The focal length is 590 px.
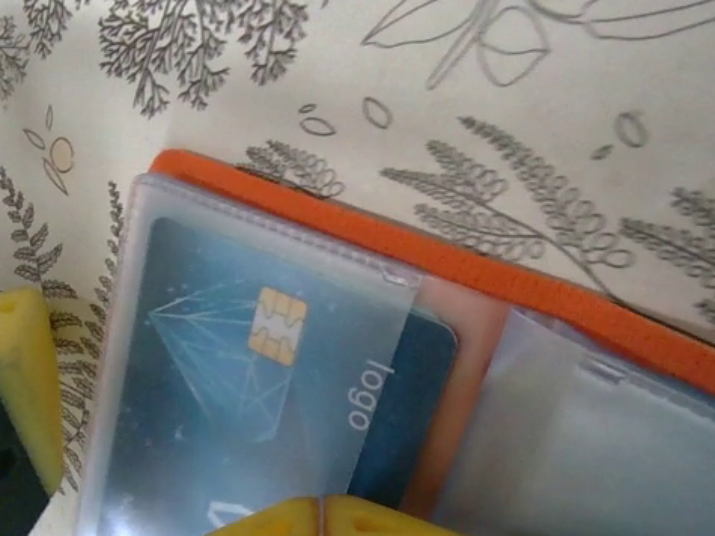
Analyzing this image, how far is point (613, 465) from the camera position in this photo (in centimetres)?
7.6

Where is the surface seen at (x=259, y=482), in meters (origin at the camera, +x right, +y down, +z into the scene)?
(-0.017, 0.038, 0.102)

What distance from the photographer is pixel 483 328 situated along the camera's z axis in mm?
84

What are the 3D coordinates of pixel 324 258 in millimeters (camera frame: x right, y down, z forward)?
(-5, -1, 92)

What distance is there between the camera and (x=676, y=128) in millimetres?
74

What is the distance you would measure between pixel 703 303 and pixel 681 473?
21mm

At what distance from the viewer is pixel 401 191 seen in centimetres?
9.0

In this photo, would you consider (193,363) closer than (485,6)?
No

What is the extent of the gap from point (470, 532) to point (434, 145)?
0.187 feet

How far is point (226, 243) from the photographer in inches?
3.91

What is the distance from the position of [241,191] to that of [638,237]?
0.060 meters

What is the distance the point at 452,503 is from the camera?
8.7cm

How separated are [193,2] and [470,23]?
0.050 m

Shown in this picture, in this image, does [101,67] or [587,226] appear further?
[101,67]

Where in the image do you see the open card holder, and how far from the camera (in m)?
(461, 274), 0.085 m

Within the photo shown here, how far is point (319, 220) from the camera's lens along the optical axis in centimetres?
9.4

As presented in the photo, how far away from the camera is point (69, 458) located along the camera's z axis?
131 mm

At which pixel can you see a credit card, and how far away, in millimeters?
[235,377], 101 millimeters
